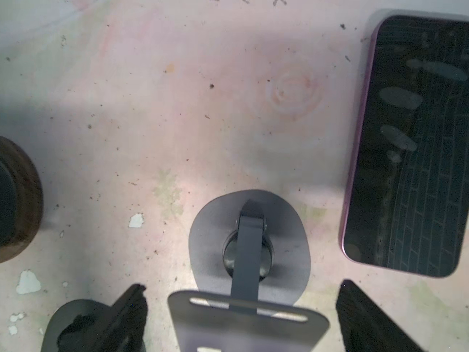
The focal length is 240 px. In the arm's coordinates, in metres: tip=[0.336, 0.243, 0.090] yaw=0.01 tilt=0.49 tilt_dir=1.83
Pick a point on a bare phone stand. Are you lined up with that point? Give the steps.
Bare phone stand: at (246, 326)
Spot straight below the gripper: (235, 294)
Error right in the picture ~ 0.004 m
Error up in the picture ~ -0.009 m
Picture right, in the arm's axes = (cos(yaw), sin(yaw)) = (cos(0.01), sin(0.01)) = (1.000, 0.010)
Picture up, in the arm's axes = (-sin(yaw), cos(yaw)) = (-0.010, 1.000)
Move = error right * picture right + error up * picture up = 0.004 * (1.000, 0.010) + (-0.009) * (-0.010, 1.000) = (0.004, -0.009) m
New position = tip + move = (0.336, 0.243) + (0.004, -0.009) = (0.340, 0.234) m
Length of the move = sqrt(0.004**2 + (-0.009)**2) = 0.010 m
Lined up (within 0.02 m)? 0.010 < 0.02, so yes
